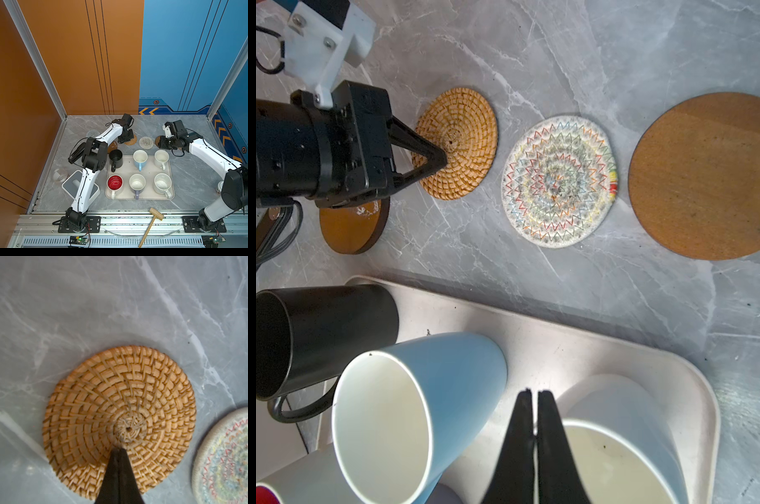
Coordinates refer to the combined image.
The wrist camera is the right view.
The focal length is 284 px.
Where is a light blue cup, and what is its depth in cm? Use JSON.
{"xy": [460, 362], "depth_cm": 19.6}
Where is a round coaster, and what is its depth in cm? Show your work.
Position in the image: (720, 175)
Edges: (699, 96), (742, 256)
Size in pixels = √((742 − 699)² + (256 − 96)²) = 166 px
Real size ≈ 10.8 cm
Depth = focal length × real size ÷ size in pixels = 284 × 10.8 ÷ 166 = 18.5 cm
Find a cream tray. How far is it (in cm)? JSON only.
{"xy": [561, 349], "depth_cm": 23.3}
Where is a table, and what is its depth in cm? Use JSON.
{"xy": [757, 43], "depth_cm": 19.9}
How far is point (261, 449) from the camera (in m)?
0.322
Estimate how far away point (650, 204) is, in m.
0.207
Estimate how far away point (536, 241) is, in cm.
24.4
